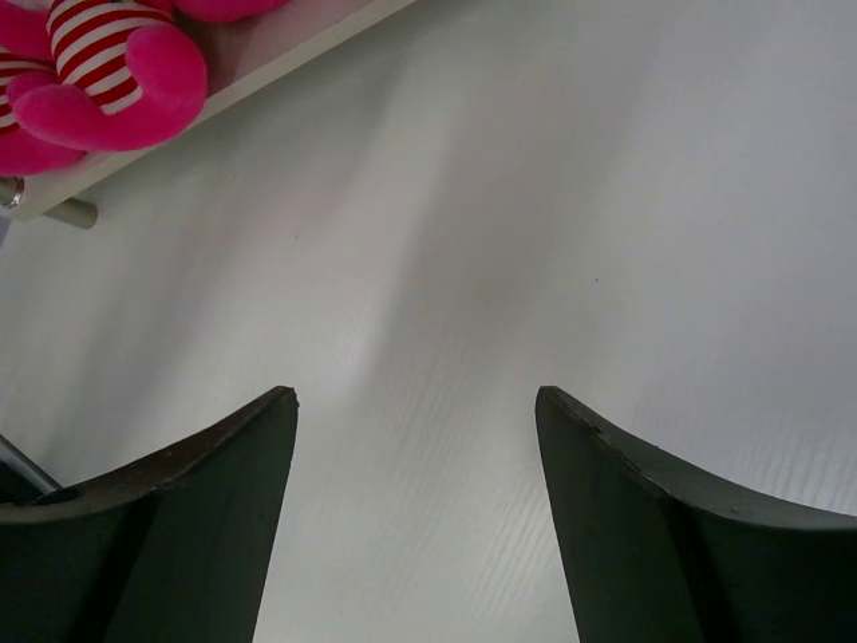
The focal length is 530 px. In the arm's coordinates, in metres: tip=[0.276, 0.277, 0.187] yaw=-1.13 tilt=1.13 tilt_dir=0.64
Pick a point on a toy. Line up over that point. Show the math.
Toy: at (24, 46)
Spot straight below the gripper: (531, 421)
Gap right in the picture ≈ -0.301 m
Gap up in the picture ≈ 0.243 m
Picture right, in the arm's axes = (cos(yaw), sin(yaw)) = (cos(-1.13), sin(-1.13)) = (0.427, -0.904)
Picture up, in the arm's axes = (-sin(yaw), cos(yaw)) = (0.904, 0.427)
Move = gap right * picture right + gap up * picture up = -0.301 * (0.427, -0.904) + 0.243 * (0.904, 0.427) = (0.091, 0.376) m
Target = tip + move = (0.276, 0.277) + (0.091, 0.376) = (0.367, 0.653) m
Length of the move = sqrt(0.091^2 + 0.376^2) = 0.387 m
Lined up before moving (within 0.02 m)? 0.387 >= 0.02, so no
